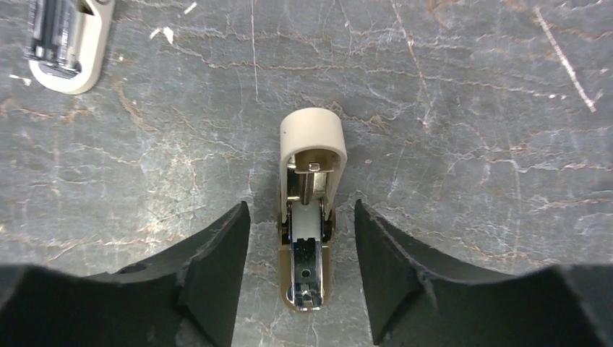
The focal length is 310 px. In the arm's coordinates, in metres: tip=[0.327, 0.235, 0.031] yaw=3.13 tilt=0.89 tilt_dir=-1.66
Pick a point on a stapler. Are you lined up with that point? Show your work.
Stapler: at (314, 152)
Where the gripper would land, going straight down: (301, 209)
Error right in the picture ≈ 0.001 m
Error up in the picture ≈ 0.024 m
Picture right, in the arm's axes = (cos(yaw), sin(yaw)) = (cos(3.13), sin(3.13)) = (-1.000, 0.012)
Picture up, in the arm's axes = (-sin(yaw), cos(yaw)) = (-0.012, -1.000)
Move = error right × picture right + error up × picture up = 0.001 × (-1.000, 0.012) + 0.024 × (-0.012, -1.000) = (-0.001, -0.024) m
New position = tip + move = (0.327, 0.235) + (-0.001, -0.024) = (0.326, 0.211) m
Length of the move = √((-0.001)² + (-0.024)²) = 0.024 m
Lined up (within 0.02 m)? 0.024 ≥ 0.02, so no
